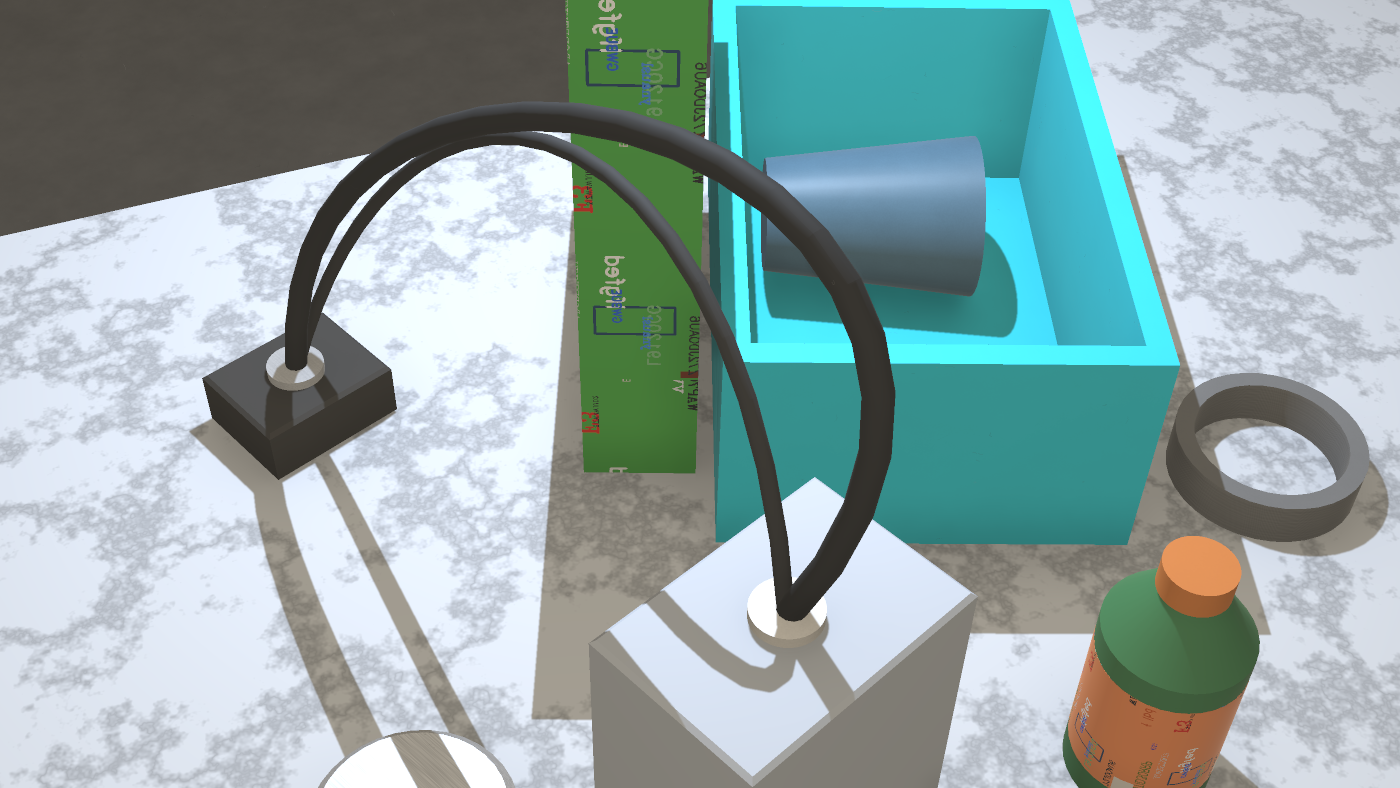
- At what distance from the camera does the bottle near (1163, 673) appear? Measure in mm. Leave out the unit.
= 668
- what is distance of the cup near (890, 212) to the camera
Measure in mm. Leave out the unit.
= 905
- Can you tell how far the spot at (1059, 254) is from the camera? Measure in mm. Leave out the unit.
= 933
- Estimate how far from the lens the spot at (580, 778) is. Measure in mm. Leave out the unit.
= 739
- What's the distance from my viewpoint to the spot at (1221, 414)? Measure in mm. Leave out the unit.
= 898
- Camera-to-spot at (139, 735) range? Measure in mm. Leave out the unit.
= 750
